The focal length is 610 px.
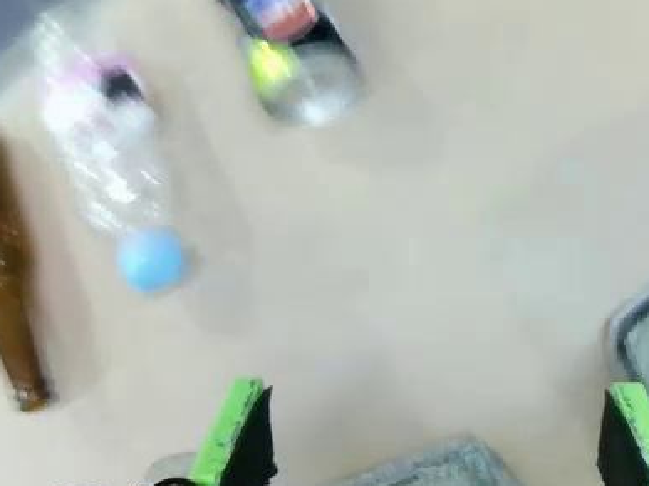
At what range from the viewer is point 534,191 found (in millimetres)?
281

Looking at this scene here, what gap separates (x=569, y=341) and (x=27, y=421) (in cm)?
32.4

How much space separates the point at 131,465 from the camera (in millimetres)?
322

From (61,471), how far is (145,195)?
0.18 metres

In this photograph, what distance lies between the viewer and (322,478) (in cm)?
28.9

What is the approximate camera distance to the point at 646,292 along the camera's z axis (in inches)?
10.15

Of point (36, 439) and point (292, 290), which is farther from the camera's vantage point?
point (36, 439)

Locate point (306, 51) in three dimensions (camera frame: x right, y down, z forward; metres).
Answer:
(-0.010, -0.092, 0.281)

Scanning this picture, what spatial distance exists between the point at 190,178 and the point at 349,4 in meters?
0.13

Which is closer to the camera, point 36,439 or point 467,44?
point 467,44

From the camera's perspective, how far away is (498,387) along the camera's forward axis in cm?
27.3

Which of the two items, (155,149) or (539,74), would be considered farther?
(155,149)

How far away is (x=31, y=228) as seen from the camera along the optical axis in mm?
365

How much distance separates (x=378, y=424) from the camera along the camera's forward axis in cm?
28.7

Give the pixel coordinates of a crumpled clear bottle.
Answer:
[111,163]

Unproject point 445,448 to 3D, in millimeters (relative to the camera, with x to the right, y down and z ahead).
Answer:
(56, 99, 275)

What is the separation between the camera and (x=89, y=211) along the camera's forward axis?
35.2 cm

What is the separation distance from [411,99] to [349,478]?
0.636ft
